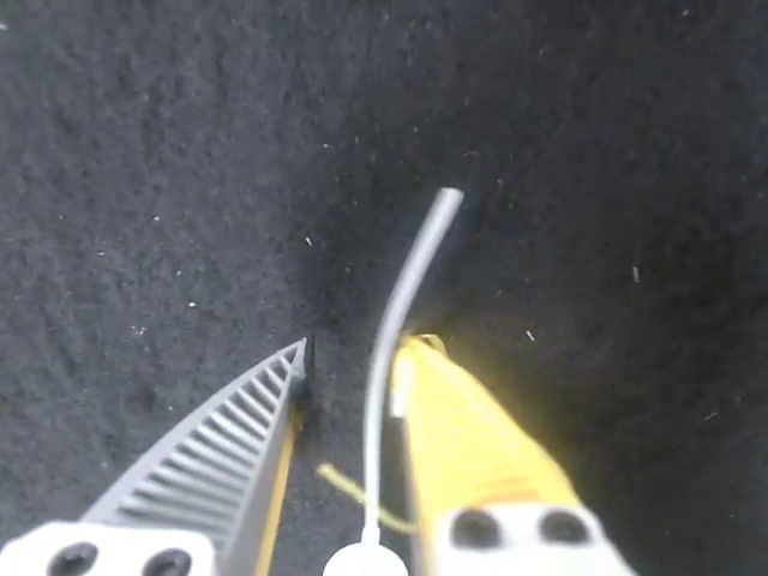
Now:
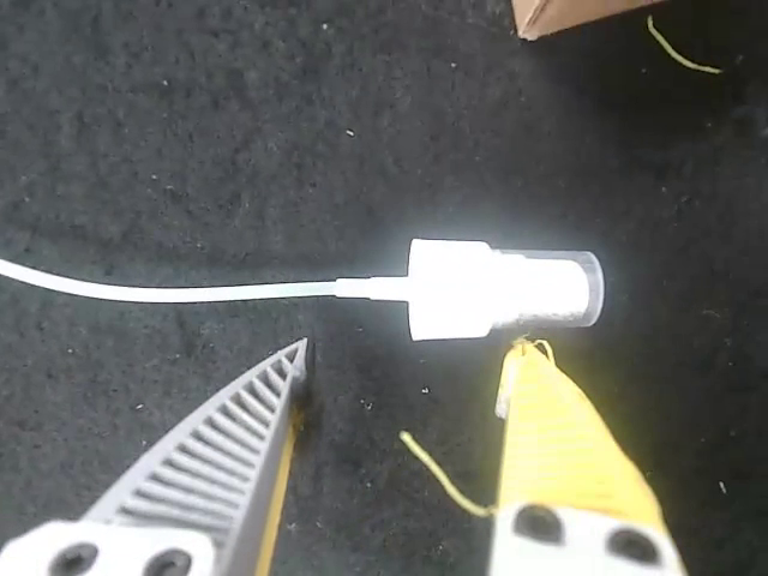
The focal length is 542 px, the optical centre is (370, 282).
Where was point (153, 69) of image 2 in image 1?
out of view
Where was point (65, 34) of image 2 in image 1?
out of view
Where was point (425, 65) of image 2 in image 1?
out of view
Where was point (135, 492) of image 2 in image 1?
on the gripper
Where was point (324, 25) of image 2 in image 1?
out of view
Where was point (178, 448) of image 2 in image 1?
on the gripper
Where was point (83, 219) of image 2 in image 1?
out of view
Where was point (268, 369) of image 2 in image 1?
on the gripper
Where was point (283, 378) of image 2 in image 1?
on the gripper
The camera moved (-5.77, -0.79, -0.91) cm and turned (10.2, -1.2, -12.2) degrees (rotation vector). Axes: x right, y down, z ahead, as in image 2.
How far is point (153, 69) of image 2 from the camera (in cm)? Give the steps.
Match in image 1: out of view, so can't triangulate
Estimated depth ~ 14.3 cm
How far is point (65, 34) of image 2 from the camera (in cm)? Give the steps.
Match in image 1: out of view, so can't triangulate
Estimated depth ~ 14.4 cm
